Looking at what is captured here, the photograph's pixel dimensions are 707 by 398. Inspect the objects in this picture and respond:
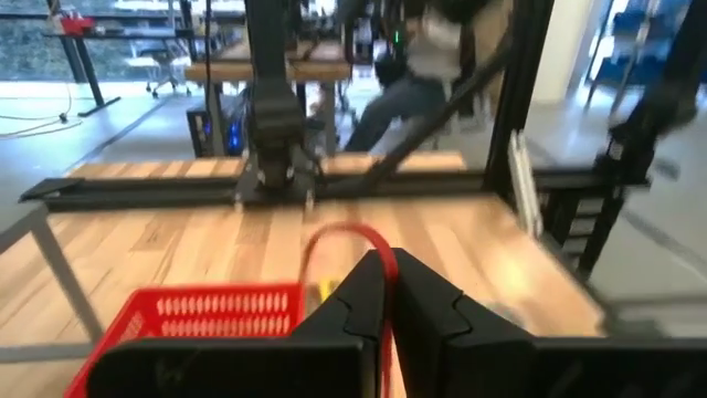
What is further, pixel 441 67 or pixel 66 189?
pixel 441 67

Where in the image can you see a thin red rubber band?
(380, 245)

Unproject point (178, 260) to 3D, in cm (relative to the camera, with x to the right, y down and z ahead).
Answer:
(-22.2, 7.3, 44.6)

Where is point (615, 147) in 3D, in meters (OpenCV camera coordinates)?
(0.449, -0.095, 0.612)

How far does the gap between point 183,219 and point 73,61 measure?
438.5 cm

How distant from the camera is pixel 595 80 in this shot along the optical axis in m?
3.64

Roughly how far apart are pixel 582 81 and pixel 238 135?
3.53m

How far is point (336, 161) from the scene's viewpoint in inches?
27.20

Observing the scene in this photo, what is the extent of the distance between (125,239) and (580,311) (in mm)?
567

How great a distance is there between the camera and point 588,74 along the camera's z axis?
3660mm

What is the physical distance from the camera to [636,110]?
555 millimetres

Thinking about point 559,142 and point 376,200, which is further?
point 559,142

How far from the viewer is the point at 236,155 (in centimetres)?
219.0

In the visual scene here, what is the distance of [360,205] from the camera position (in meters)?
0.57

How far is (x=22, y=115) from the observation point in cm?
348.1

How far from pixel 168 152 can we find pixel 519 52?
9.519 feet

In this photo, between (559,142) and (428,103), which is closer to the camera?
(428,103)

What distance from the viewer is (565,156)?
2.64 metres
